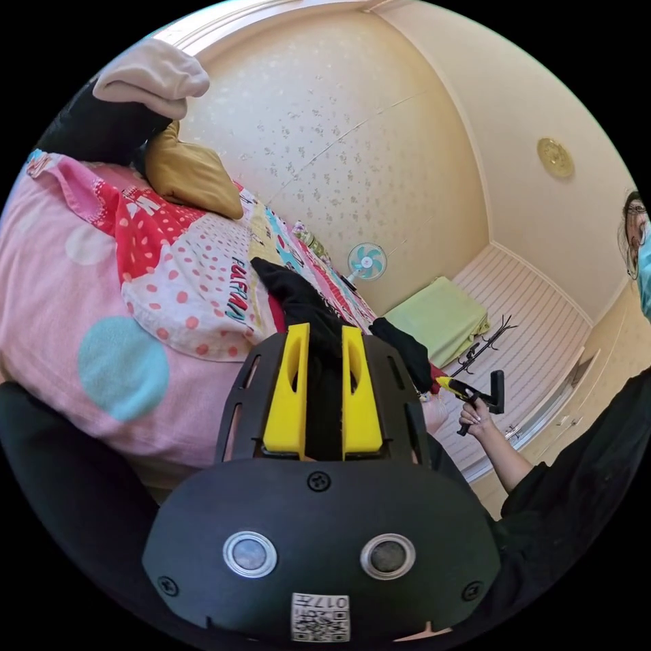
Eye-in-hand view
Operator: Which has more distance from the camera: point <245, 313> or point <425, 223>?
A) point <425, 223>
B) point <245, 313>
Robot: A
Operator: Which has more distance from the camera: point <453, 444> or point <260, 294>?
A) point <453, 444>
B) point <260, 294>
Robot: A
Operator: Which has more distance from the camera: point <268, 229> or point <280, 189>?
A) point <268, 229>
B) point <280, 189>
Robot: B
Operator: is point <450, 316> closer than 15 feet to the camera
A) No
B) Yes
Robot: B
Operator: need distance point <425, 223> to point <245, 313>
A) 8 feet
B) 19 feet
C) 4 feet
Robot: A
